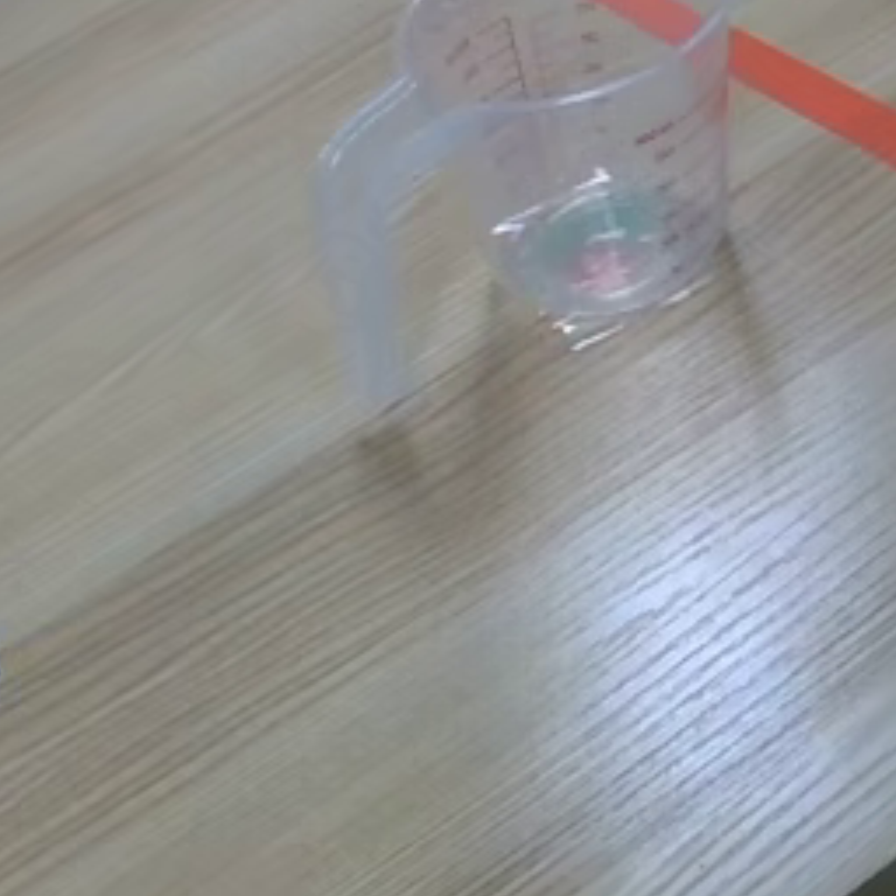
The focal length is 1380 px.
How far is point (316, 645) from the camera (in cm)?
36.9
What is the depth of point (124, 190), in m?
0.524
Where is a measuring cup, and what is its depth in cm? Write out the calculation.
Pixel: (572, 117)
Opposite edges: (320, 210), (726, 77)
Apparent size = sqrt((726 - 320)^2 + (210 - 77)^2) = 427 px
Real size: about 11.3 cm
Distance = focal length * real size / apparent size = 1380 * 11.3 / 427 = 36.5 cm
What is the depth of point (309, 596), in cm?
38.0
